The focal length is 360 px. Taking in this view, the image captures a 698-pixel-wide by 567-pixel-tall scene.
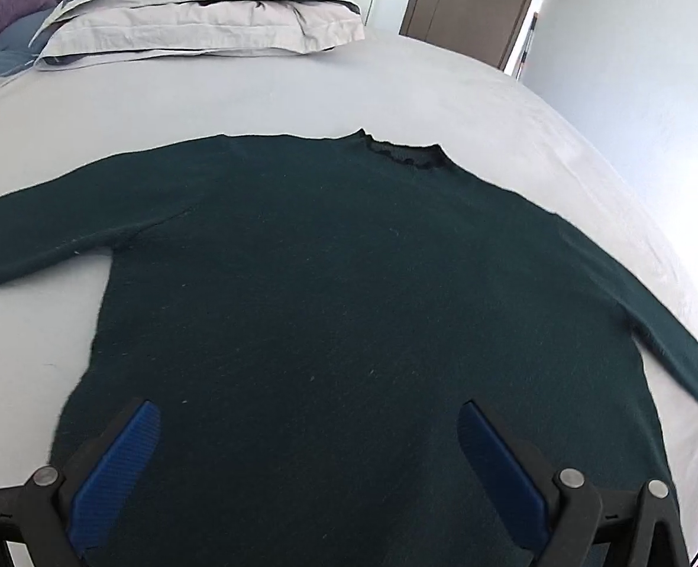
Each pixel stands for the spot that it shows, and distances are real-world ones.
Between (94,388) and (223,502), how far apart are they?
0.09 metres

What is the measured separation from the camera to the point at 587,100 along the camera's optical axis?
5.412 feet

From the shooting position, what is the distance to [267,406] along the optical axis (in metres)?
0.18

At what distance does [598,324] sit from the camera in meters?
0.29

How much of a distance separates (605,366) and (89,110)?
66.7 centimetres

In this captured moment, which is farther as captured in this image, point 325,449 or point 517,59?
point 517,59

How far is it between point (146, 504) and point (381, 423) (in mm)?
128

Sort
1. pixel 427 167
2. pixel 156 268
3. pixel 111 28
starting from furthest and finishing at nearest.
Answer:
pixel 111 28 → pixel 427 167 → pixel 156 268

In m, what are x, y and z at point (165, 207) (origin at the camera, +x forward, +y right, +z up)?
(0.251, -0.141, 0.060)

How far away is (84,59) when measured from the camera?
1.561ft

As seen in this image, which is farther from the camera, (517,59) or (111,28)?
(517,59)

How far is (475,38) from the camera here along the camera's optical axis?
2289mm

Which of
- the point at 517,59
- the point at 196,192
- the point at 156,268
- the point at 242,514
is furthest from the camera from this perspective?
the point at 517,59

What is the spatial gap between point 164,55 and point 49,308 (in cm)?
61.1

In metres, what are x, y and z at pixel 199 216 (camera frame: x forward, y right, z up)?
(0.253, -0.111, 0.051)

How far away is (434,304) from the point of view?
0.25 metres

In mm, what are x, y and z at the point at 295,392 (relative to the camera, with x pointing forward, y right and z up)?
(187, -28, -59)

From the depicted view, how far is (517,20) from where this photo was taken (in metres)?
2.09

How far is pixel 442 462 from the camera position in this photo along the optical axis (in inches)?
7.07

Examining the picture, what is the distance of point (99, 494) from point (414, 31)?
309.7 cm

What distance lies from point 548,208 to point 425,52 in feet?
2.92

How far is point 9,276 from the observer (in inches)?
6.89

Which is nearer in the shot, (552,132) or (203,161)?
(203,161)
